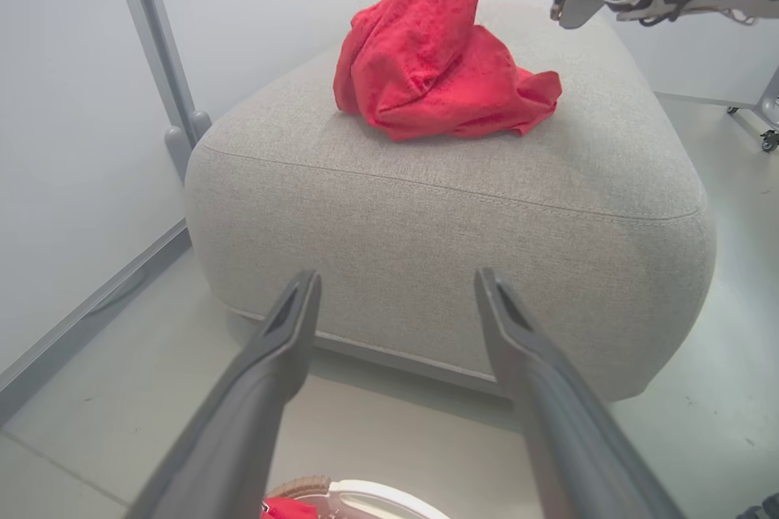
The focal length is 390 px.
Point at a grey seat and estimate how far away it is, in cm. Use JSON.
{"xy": [451, 219], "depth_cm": 33.6}
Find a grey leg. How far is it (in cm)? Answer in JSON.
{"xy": [168, 93], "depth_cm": 64.7}
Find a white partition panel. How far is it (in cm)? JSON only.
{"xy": [18, 147], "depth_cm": 44.9}
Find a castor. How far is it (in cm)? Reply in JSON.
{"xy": [770, 141], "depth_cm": 112.6}
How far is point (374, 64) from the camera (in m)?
0.33
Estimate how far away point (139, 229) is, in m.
0.65
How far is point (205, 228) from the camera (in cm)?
42.9
